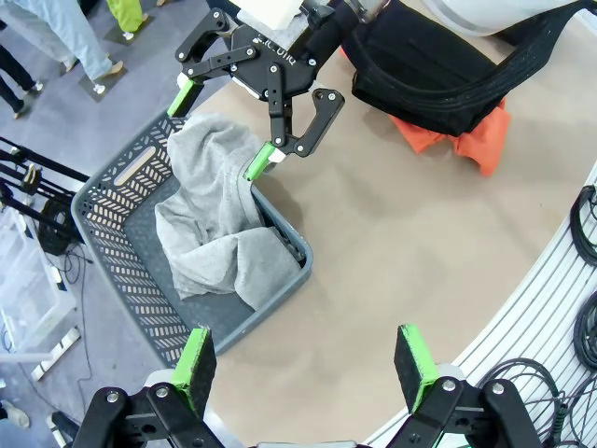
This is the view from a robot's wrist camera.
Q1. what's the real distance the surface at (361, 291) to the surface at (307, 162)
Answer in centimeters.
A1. 21 centimeters

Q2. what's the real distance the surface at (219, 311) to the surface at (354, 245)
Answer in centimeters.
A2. 22 centimeters

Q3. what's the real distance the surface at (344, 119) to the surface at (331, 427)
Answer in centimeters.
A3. 47 centimeters

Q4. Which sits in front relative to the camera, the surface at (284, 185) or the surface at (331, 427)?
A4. the surface at (331, 427)

